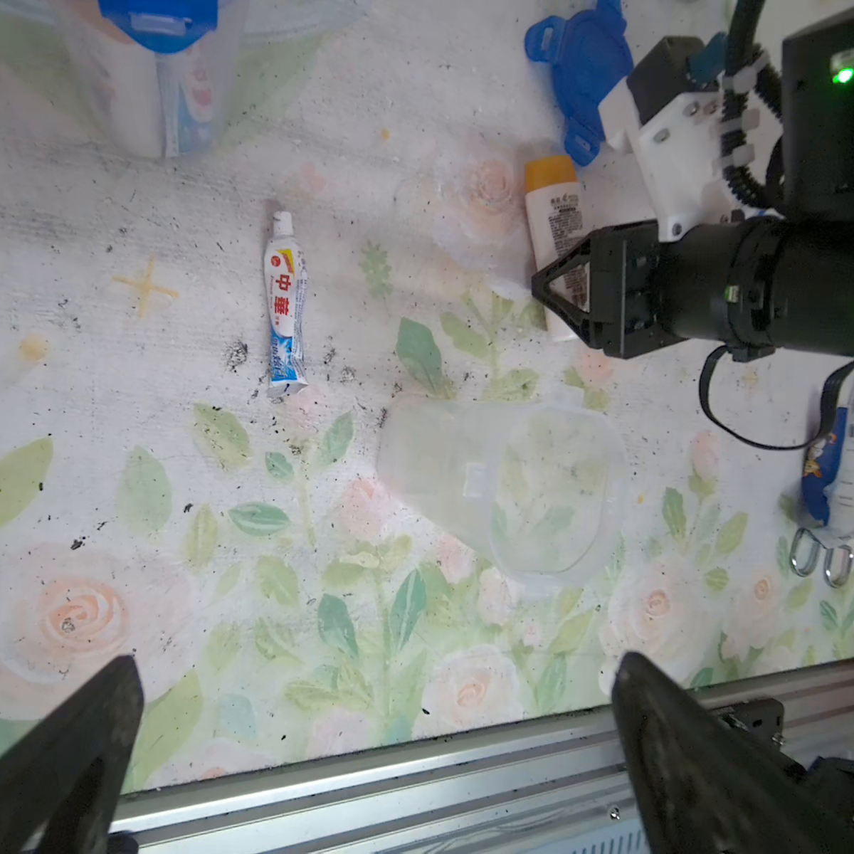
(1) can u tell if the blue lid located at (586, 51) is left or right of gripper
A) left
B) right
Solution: B
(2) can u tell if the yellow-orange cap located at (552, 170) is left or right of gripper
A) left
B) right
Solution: B
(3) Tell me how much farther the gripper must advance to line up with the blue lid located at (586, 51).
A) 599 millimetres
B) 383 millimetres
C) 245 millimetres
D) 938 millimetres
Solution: B
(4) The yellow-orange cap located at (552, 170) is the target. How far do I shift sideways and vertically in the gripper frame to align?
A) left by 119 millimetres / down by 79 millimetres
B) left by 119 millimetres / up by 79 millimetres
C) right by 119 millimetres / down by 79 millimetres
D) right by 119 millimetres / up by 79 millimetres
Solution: D
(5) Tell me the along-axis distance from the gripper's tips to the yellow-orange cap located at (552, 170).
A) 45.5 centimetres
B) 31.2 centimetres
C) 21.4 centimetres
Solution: B
